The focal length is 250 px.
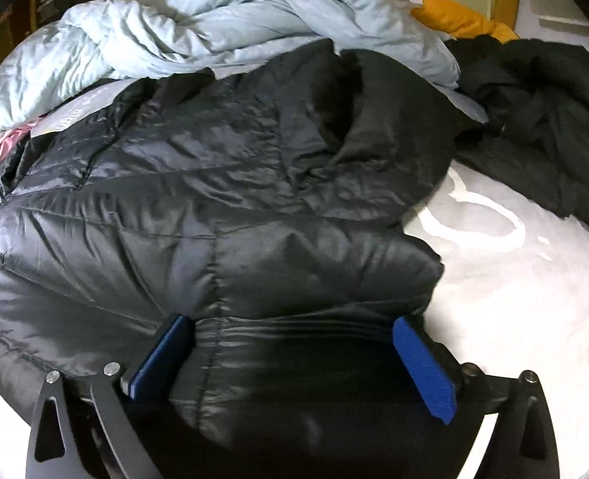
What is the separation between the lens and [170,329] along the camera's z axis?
0.283ft

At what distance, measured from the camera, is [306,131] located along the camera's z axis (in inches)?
5.98

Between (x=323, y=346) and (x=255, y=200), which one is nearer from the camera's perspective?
(x=323, y=346)

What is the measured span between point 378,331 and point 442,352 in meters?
0.035

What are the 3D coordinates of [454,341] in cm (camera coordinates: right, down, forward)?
(8.6, 5.4, 10.5)

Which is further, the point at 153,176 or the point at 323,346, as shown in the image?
the point at 153,176

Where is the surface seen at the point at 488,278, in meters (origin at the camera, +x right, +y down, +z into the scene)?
(0.130, 0.025, 0.128)

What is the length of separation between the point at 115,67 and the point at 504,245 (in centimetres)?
80.0

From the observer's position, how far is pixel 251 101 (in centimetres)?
19.4

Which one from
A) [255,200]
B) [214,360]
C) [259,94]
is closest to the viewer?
[214,360]

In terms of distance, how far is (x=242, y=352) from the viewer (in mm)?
96

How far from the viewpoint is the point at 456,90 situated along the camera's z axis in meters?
0.430

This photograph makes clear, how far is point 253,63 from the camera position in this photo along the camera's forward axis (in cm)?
39.9

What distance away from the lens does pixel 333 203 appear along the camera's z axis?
0.142m

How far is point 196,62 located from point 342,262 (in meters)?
0.502

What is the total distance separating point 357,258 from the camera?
0.095 metres

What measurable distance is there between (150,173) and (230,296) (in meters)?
0.122
